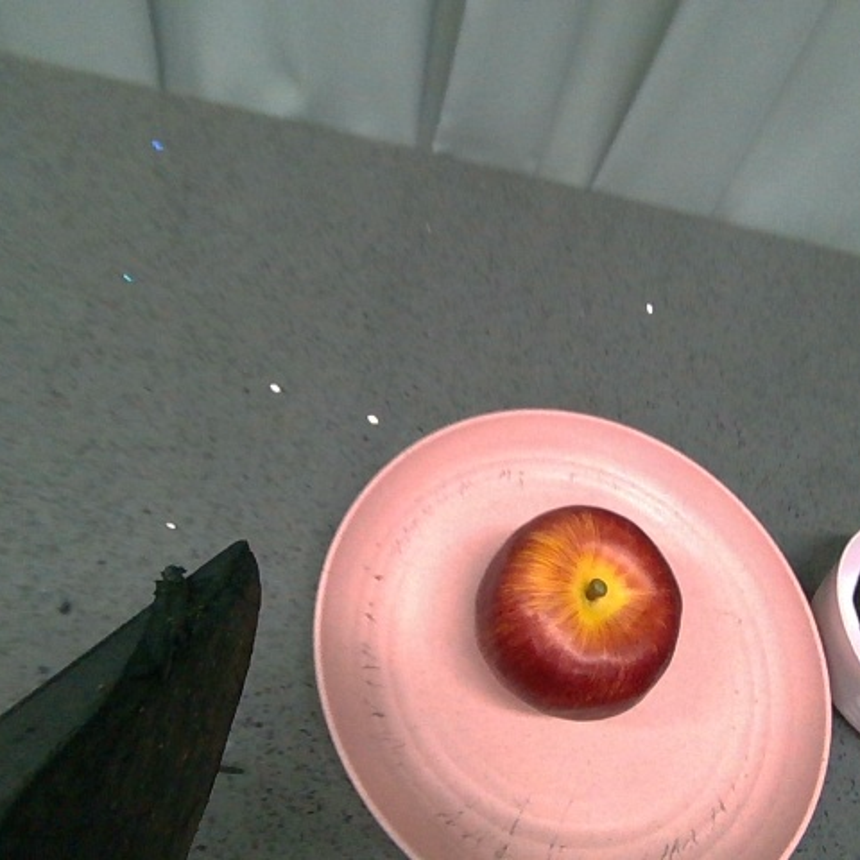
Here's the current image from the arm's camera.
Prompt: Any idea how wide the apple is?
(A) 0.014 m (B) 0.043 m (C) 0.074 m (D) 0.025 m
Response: (C) 0.074 m

